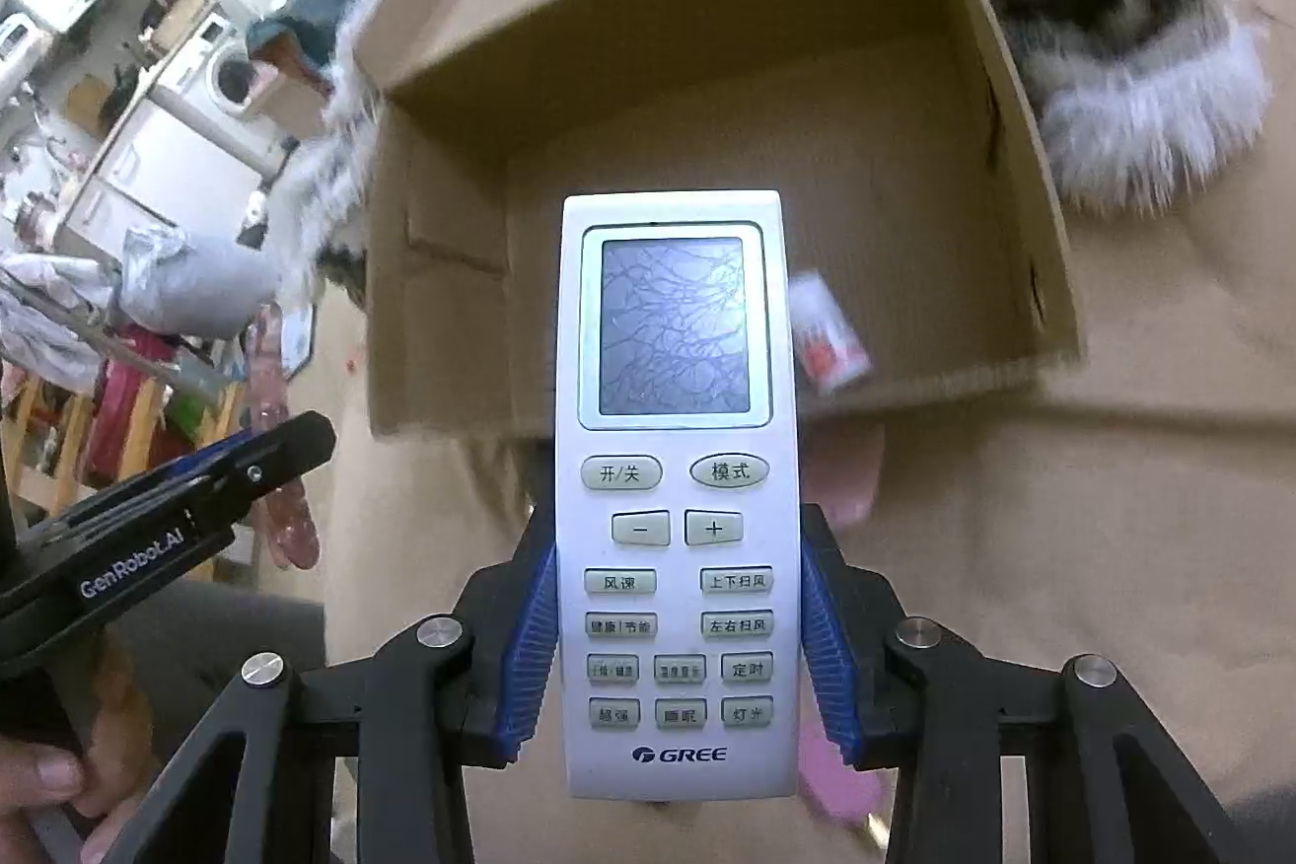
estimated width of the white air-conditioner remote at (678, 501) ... 4.4 centimetres
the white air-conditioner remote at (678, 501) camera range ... 10.5 centimetres
